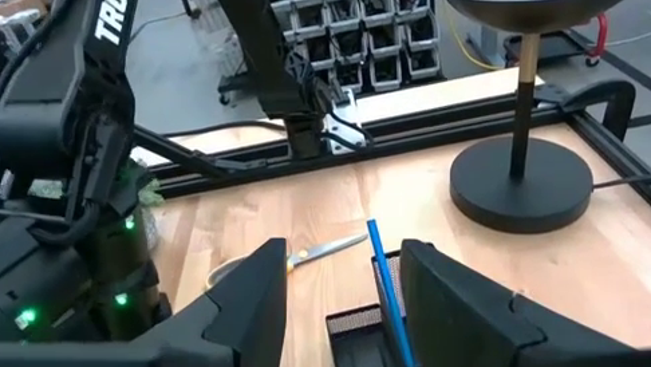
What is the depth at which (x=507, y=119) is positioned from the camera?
624 mm

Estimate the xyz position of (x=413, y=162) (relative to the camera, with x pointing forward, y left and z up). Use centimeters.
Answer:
(61.6, -12.2, 2.9)

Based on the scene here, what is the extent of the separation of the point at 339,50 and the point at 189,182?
1.672 m

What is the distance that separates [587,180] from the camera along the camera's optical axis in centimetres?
49.3

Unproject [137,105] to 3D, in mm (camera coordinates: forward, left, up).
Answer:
(2915, 1312, 545)

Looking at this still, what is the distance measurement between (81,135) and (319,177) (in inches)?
15.86

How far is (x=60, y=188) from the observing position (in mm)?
263

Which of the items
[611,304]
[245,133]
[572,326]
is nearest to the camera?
[572,326]

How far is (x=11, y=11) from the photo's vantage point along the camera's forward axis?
3.688m

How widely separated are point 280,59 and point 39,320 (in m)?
0.376

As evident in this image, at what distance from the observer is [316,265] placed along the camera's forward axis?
0.502 meters

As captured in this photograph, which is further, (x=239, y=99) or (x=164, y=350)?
(x=239, y=99)

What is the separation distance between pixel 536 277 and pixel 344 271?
0.635 feet

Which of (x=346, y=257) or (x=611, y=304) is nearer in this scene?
(x=611, y=304)

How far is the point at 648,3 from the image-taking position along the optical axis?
278.8cm

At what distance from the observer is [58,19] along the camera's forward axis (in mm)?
271

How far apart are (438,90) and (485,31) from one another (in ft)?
6.653

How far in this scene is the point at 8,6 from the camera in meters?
3.696

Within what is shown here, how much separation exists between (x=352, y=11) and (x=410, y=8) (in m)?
0.273

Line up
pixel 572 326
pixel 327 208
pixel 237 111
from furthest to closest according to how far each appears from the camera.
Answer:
1. pixel 237 111
2. pixel 327 208
3. pixel 572 326

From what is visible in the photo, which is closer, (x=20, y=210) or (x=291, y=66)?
(x=20, y=210)

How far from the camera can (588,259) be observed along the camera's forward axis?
0.445m

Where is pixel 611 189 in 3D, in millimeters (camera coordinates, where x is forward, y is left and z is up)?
(510, -326, -7)
